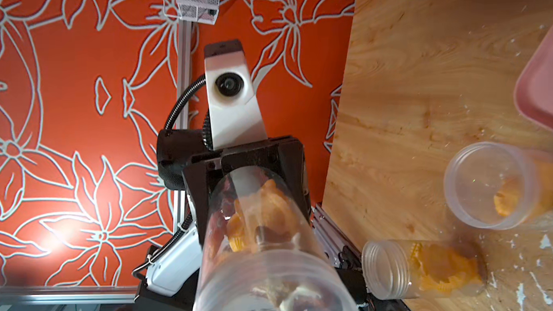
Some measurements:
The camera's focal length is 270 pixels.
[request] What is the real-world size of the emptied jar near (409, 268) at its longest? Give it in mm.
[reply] 142 millimetres
